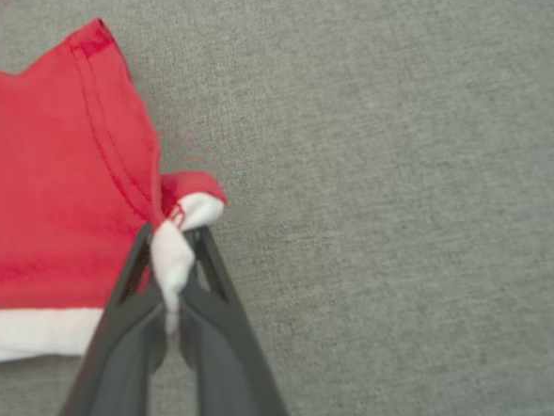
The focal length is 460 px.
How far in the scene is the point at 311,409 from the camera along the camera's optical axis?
13.6 cm

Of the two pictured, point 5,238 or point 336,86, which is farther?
point 336,86

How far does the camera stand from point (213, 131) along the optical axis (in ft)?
0.563

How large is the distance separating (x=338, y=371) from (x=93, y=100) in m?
0.124

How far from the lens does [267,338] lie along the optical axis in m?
0.142

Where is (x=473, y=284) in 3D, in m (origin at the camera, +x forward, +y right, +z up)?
(0.151, 0.055, -0.022)

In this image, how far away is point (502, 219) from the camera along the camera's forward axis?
0.160 m

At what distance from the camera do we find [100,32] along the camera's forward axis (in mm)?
178

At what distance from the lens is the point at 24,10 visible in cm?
20.8

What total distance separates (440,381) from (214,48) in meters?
0.141

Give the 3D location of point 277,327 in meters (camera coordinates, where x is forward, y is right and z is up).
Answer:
(0.144, 0.000, -0.035)

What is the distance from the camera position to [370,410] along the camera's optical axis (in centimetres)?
13.6

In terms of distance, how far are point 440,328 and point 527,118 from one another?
0.079 meters

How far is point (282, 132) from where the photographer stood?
17.2 cm

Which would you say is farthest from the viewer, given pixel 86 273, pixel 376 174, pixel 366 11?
pixel 366 11

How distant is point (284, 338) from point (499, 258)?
6.7 centimetres

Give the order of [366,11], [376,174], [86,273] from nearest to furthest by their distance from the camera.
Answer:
[86,273] < [376,174] < [366,11]

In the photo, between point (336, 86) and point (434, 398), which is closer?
point (434, 398)

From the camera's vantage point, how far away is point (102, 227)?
0.143m

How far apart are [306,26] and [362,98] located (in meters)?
0.042

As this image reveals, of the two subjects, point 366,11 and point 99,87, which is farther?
point 366,11

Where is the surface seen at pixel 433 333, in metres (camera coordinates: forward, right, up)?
(0.145, 0.042, -0.035)
